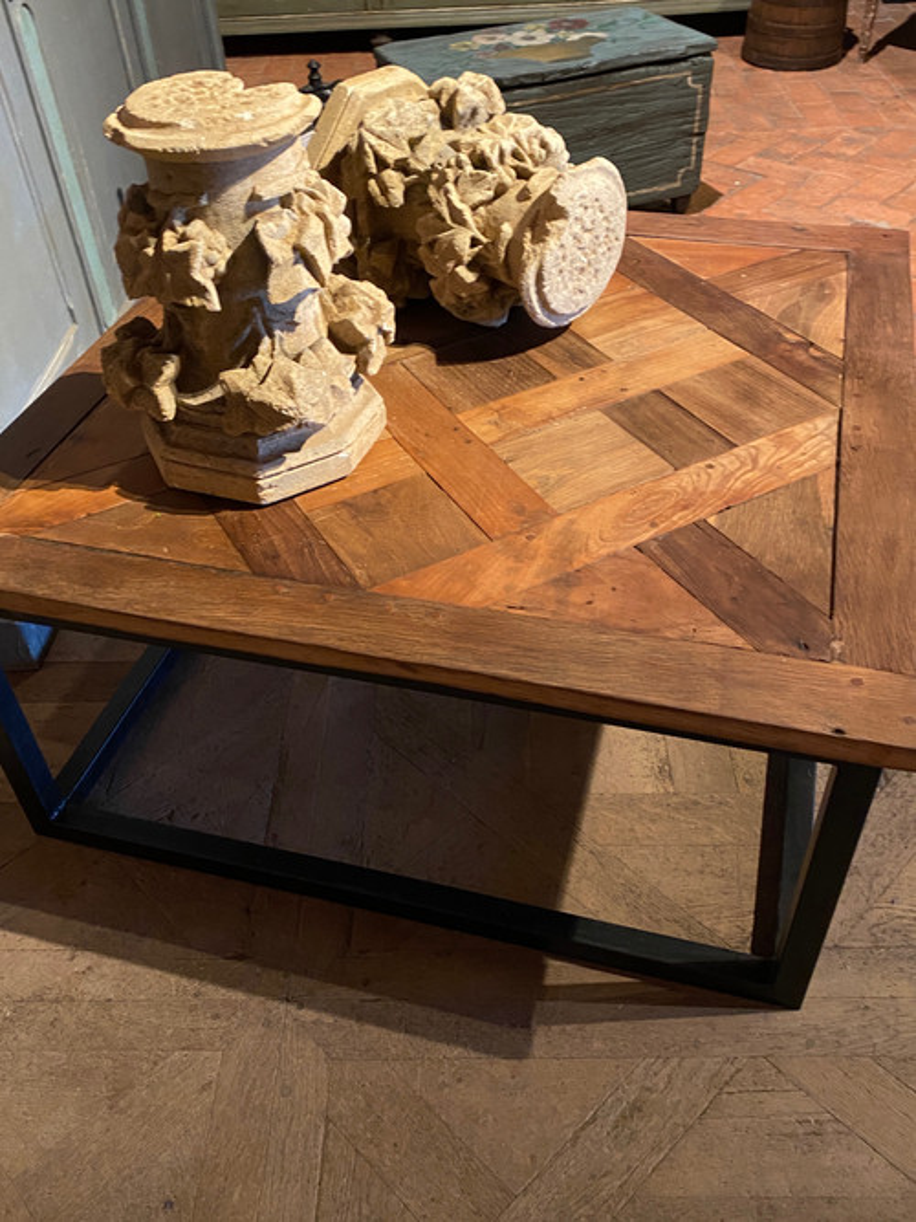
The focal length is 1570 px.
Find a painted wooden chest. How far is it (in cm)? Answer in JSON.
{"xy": [596, 88], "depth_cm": 265.5}
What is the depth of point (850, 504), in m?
1.614
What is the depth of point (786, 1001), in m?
1.675
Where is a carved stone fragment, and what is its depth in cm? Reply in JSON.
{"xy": [242, 295], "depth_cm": 154.6}
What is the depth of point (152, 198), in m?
1.533
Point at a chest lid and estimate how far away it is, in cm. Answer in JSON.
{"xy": [552, 46], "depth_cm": 271.0}
